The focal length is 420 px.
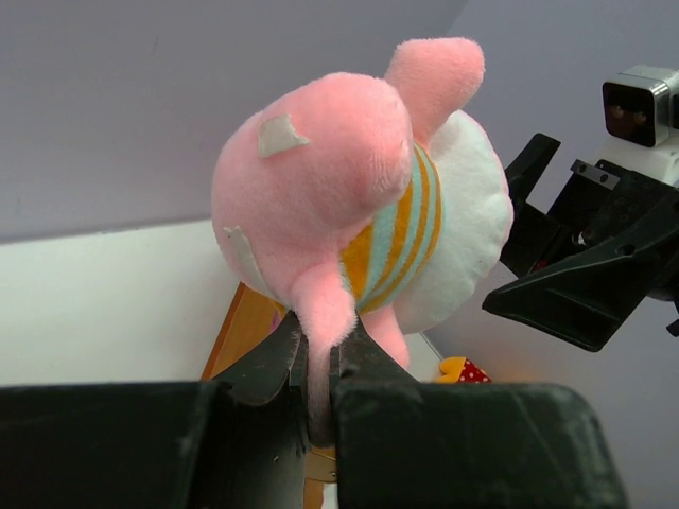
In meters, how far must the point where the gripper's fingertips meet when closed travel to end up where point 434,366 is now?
0.762

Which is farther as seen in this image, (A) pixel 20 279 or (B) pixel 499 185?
(A) pixel 20 279

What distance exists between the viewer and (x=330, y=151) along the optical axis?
96 millimetres

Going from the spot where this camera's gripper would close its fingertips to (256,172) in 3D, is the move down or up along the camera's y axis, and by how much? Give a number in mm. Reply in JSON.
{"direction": "up", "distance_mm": 39}

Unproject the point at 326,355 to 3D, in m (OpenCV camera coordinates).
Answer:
(-0.004, 0.023, 0.100)

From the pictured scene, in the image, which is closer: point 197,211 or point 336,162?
point 336,162

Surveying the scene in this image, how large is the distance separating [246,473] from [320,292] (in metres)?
0.061

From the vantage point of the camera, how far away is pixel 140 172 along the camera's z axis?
0.635 meters

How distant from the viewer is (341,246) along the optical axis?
114 mm

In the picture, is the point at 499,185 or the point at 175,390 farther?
the point at 499,185

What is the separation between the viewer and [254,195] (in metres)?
0.107

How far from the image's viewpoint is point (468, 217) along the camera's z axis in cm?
16.6

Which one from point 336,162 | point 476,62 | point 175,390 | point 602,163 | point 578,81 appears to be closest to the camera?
point 175,390

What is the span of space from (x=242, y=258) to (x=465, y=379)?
742 mm

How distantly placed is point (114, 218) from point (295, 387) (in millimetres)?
705

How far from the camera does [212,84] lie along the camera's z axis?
1.947 ft

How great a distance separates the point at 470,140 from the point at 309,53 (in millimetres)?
573

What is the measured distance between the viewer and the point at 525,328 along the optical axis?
2.640ft

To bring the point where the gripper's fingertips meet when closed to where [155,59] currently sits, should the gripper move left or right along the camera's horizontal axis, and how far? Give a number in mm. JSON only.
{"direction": "left", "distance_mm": 229}

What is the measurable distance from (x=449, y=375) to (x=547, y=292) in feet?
2.013

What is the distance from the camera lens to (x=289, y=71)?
659 mm

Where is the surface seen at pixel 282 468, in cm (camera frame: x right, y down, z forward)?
(-0.9, 3.2, 6.4)

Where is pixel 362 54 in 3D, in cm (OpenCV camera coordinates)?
(3.5, -36.2, 72.6)

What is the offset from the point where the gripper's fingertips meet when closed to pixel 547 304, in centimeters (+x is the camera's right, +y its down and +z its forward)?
(12.4, 0.9, 8.9)

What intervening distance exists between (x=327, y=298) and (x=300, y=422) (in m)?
0.034

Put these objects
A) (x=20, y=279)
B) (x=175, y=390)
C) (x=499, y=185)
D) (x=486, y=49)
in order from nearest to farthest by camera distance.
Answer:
(x=175, y=390), (x=499, y=185), (x=20, y=279), (x=486, y=49)

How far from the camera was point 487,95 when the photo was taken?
30.67 inches
